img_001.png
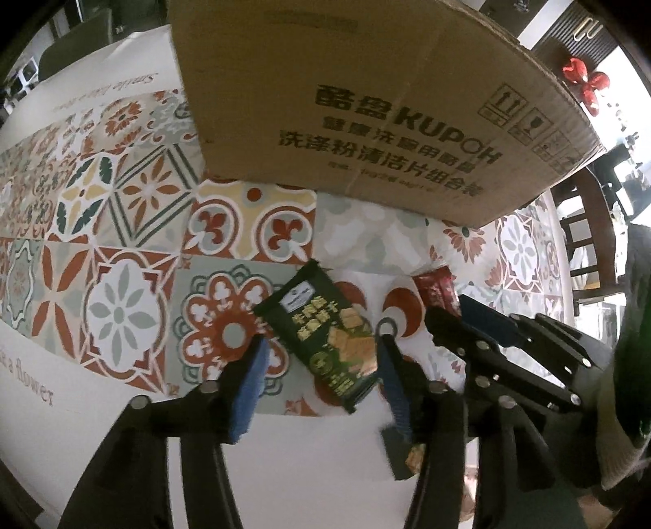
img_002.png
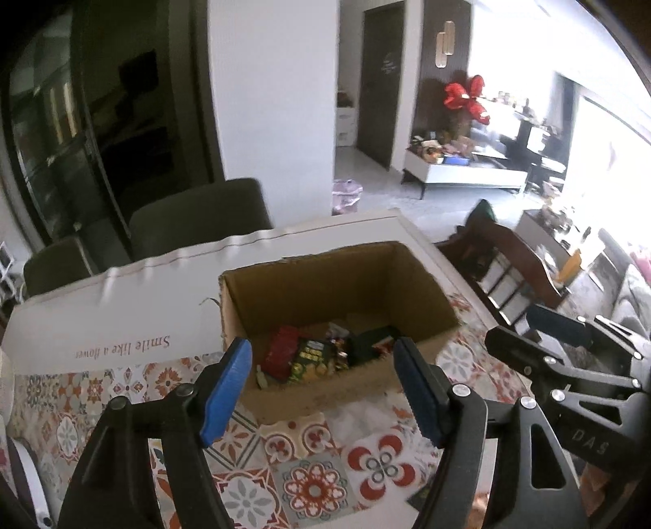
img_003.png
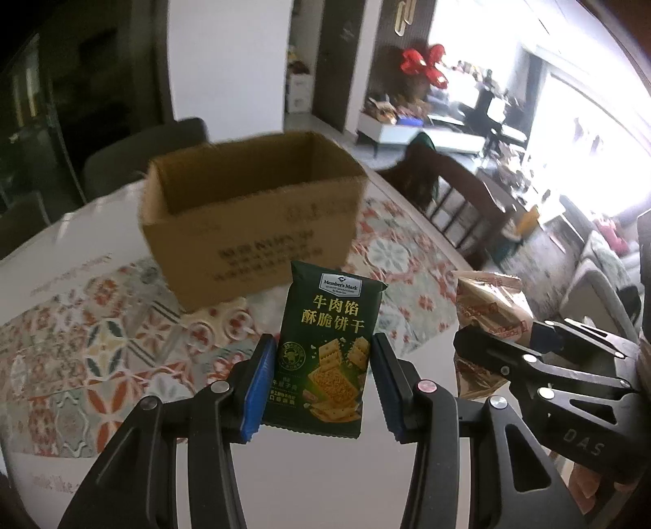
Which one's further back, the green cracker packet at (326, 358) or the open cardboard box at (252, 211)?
the open cardboard box
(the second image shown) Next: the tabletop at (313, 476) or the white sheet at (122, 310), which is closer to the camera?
the tabletop
